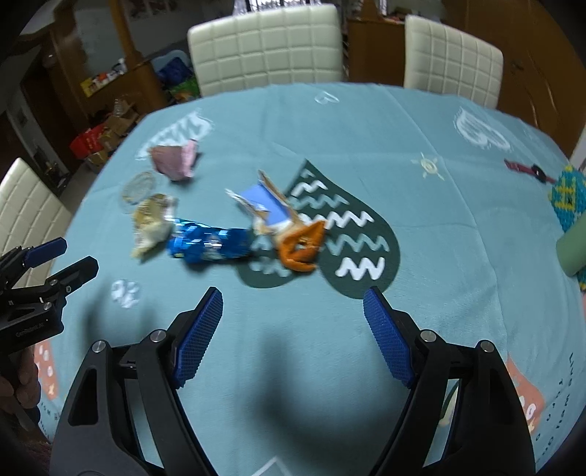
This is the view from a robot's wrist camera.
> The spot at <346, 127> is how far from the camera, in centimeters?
30 cm.
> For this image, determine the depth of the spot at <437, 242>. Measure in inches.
7 in.
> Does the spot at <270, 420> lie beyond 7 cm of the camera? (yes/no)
Yes.
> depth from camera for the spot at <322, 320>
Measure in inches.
7 in.
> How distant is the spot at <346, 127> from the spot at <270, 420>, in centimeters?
36 cm.
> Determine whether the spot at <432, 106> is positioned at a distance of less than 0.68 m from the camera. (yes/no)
Yes.
